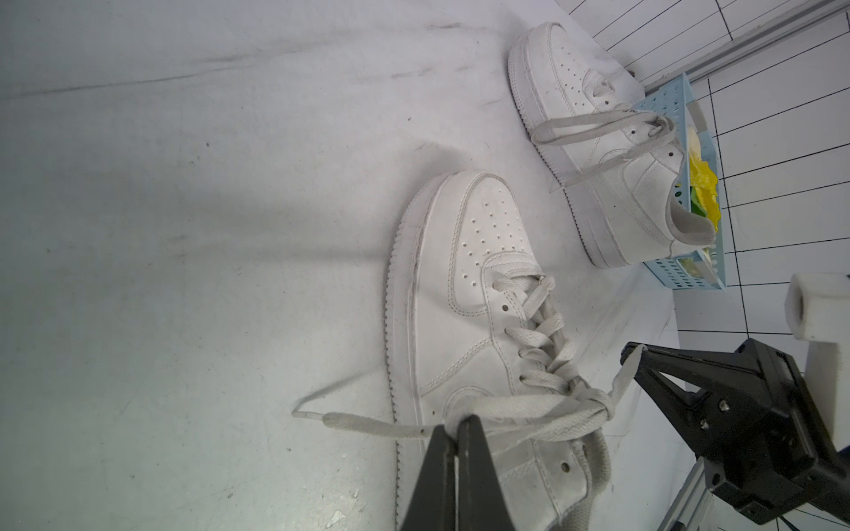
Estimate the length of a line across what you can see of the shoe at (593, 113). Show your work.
True size ≈ 25.2 cm
Edge pixels: (549, 23), (664, 257)
Apparent size = sqrt((664 - 549)^2 + (257 - 23)^2) = 261 px
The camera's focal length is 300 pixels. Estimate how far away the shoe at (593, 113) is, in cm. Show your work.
Depth = focal length * true size / apparent size = 300 * 25.2 / 261 = 29.0 cm
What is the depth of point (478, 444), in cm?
7.9
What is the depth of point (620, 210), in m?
0.31
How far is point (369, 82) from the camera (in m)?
0.21
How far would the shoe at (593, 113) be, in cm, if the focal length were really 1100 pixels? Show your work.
Depth = focal length * true size / apparent size = 1100 * 25.2 / 261 = 106.2 cm
